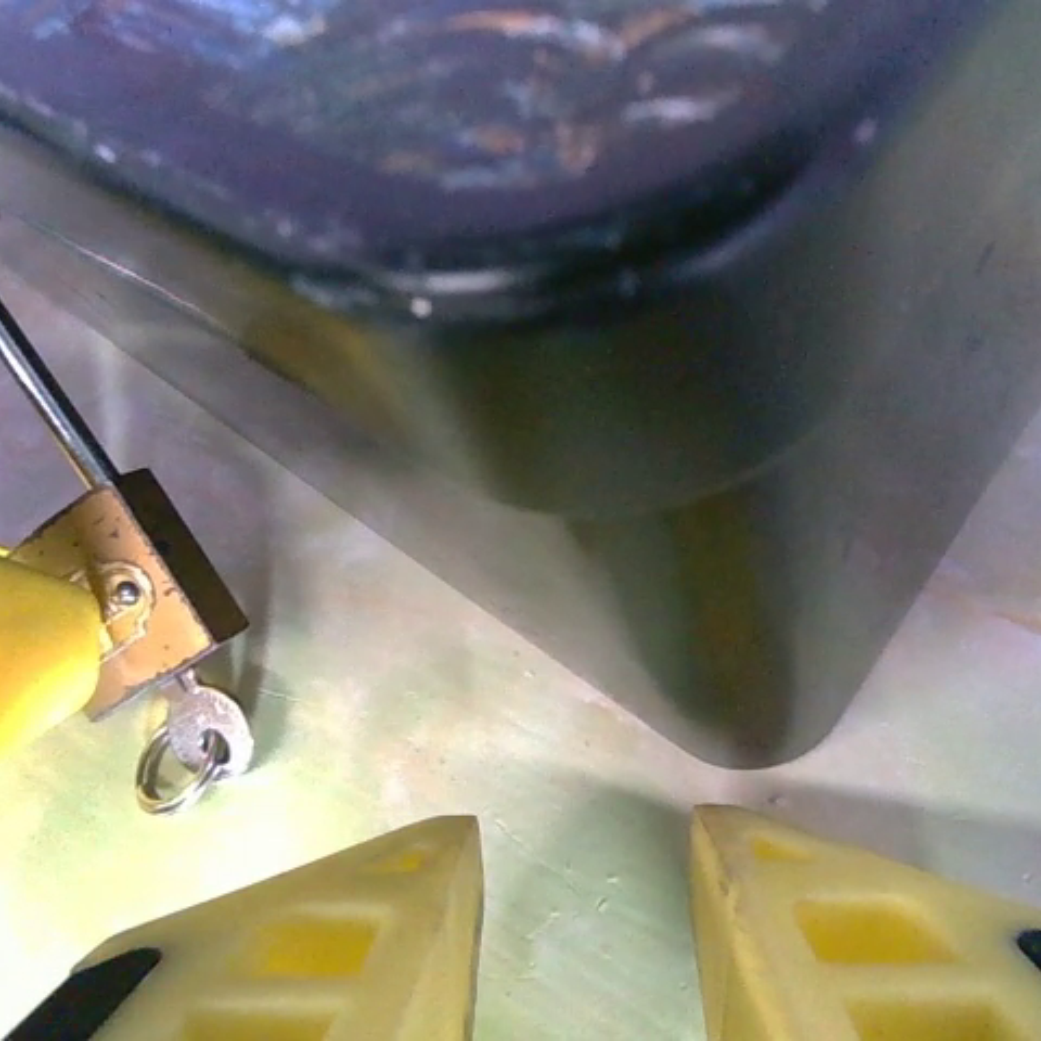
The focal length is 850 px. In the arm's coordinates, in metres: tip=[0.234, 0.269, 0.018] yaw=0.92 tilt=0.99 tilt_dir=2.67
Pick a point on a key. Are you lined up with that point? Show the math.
Key: at (198, 740)
Going straight down, the gripper lands at: (605, 863)
Offset right in the image ≈ -0.057 m
Offset up in the image ≈ 0.019 m
Image right, in the arm's axes = (cos(yaw), sin(yaw)) = (cos(0.92), sin(0.92)) = (0.606, 0.796)
Image up, in the arm's axes = (-sin(yaw), cos(yaw)) = (-0.796, 0.606)
Move = offset right × image right + offset up × image up = -0.057 × (0.606, 0.796) + 0.019 × (-0.796, 0.606) = (-0.050, -0.034) m
New position = tip + move = (0.234, 0.269) + (-0.050, -0.034) = (0.184, 0.235) m
Length of the move = √((-0.050)² + (-0.034)²) = 0.060 m
Lined up (within 0.02 m)? 0.060 ≥ 0.02, so no
